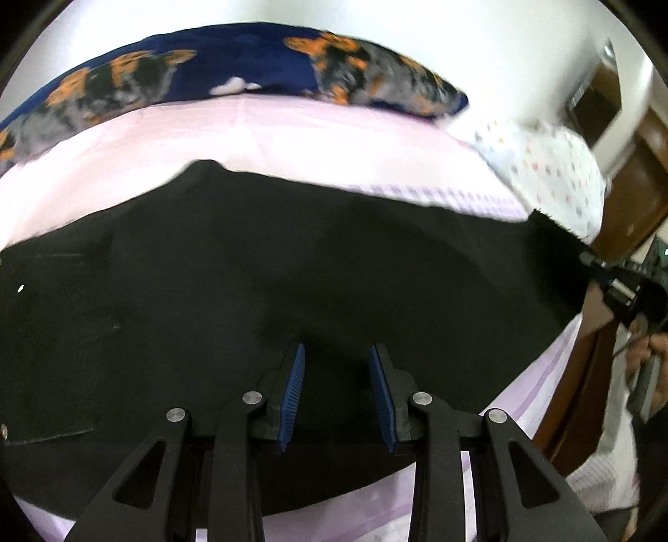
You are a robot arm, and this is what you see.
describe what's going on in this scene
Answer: a dark garment is spread out over a bed with pale pink and lilac bedding, and a rolled patterned cloth lies along the far side. two black gripper jaws with blue pads reach in from the bottom. on the right, a hand holds another black gripper device at the end of the garment.
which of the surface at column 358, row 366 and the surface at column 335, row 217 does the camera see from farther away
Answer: The surface at column 335, row 217
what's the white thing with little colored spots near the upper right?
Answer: a pillow
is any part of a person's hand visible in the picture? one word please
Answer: yes
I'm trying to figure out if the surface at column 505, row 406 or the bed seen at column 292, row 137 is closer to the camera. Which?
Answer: The surface at column 505, row 406
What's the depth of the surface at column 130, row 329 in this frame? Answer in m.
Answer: 0.107 m
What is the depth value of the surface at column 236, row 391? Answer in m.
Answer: 0.111 m
